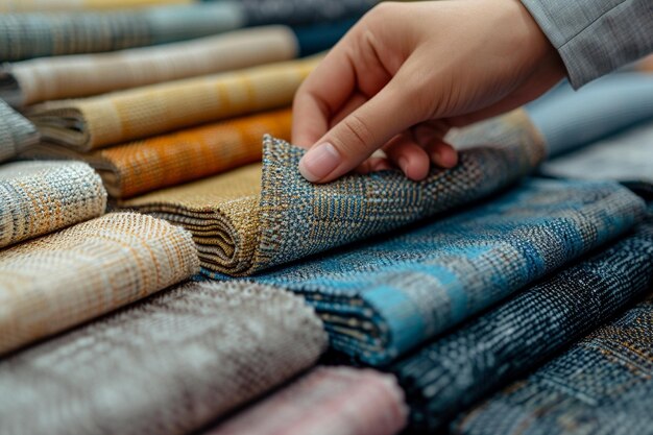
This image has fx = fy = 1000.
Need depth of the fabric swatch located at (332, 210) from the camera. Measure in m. ~0.444 m
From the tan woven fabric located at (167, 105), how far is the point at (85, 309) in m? ~0.167 m
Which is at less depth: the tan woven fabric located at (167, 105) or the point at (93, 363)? The point at (93, 363)
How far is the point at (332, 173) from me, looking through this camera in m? ~0.458 m
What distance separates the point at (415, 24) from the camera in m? ~0.484 m
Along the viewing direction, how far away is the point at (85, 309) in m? ~0.387 m
